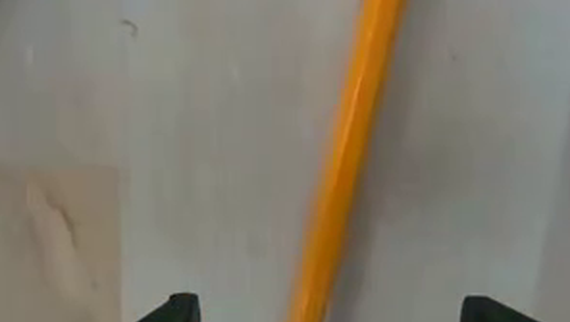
(1) Camera-to-point at 330,243 range? Use mm.
Solution: Approximately 120 mm
(2) what depth is the point at 397,199 at
Use mm.
Solution: Approximately 123 mm
(3) what is distance of the point at 309,238 to the camera
Use mm.
Solution: Approximately 121 mm
(4) Depth to the point at 178,35, please. Use mm.
Solution: Approximately 110 mm
